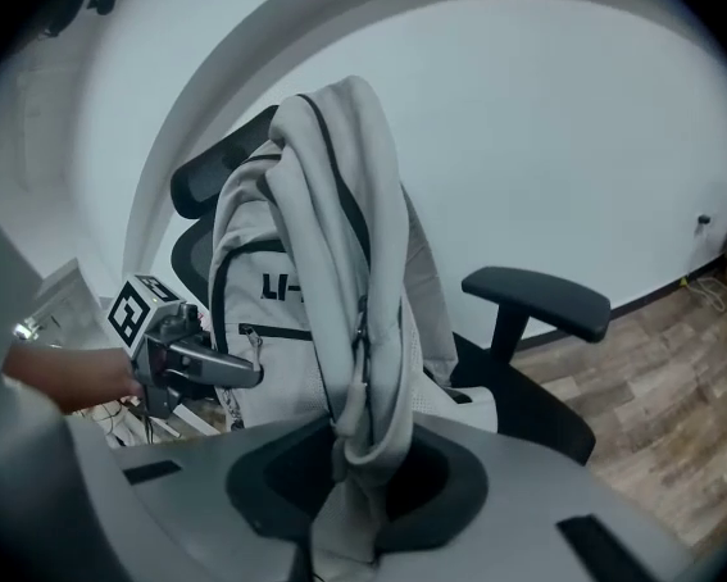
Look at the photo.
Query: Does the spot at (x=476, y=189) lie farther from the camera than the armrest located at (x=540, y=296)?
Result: Yes
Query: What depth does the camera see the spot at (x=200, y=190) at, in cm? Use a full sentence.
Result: The spot at (x=200, y=190) appears at a camera distance of 37.4 cm.
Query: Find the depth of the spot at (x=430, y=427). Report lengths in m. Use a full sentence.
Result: Relative to the camera, the spot at (x=430, y=427) sits at a depth of 0.069 m.
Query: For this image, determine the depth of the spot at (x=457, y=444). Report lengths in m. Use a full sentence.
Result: The z-distance from the camera to the spot at (x=457, y=444) is 0.055 m.
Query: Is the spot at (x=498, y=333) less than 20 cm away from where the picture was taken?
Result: No
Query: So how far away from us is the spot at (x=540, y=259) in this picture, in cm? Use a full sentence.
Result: In camera coordinates, the spot at (x=540, y=259) has a depth of 48.8 cm.
